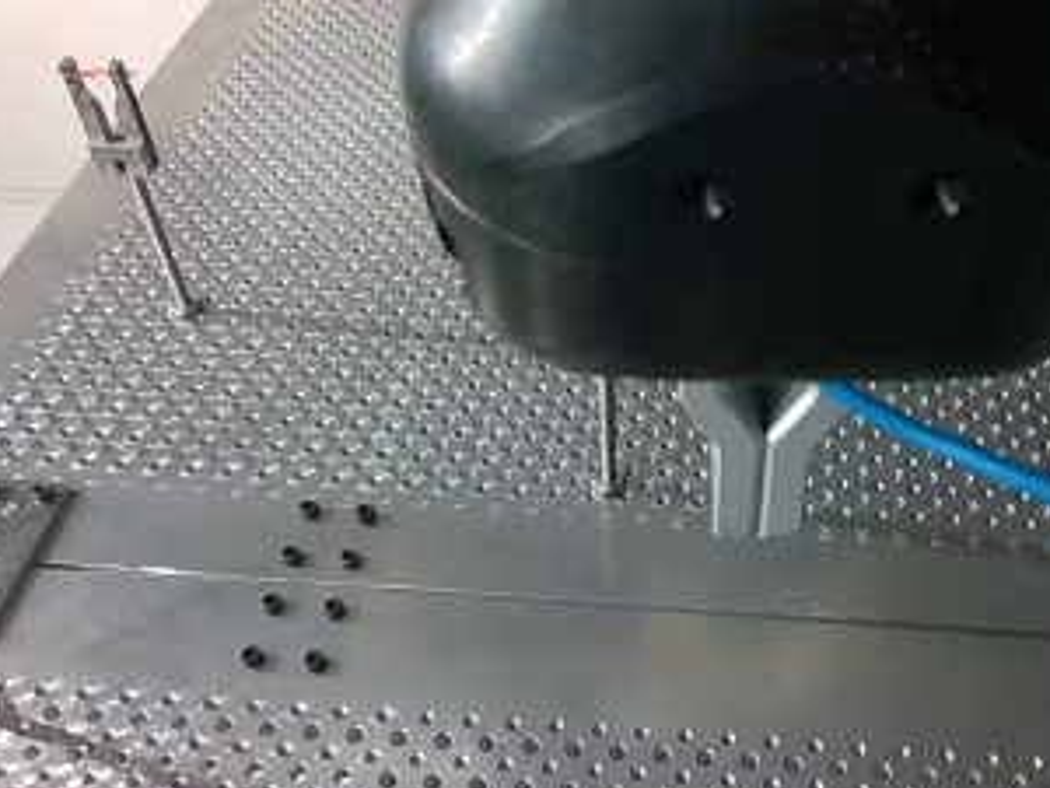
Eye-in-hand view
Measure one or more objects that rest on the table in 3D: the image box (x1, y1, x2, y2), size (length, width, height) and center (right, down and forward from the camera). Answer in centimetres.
metal post: [595, 375, 623, 497], [1.5, 1.3, 7.0], [4.5, 2.6, 56.6] cm

